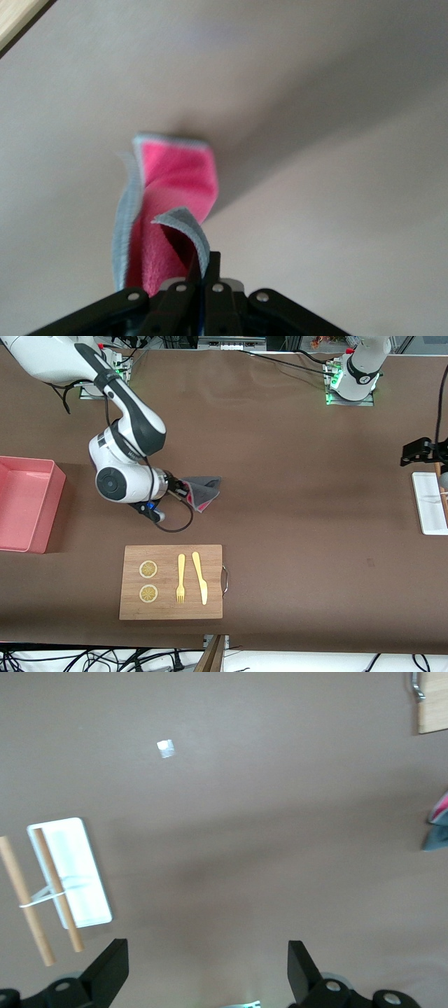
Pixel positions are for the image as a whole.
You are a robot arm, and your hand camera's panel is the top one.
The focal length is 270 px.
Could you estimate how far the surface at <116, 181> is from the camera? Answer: 28.7 centimetres.
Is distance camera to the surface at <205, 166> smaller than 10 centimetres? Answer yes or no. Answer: No.
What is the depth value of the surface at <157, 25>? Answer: 20.7 centimetres.
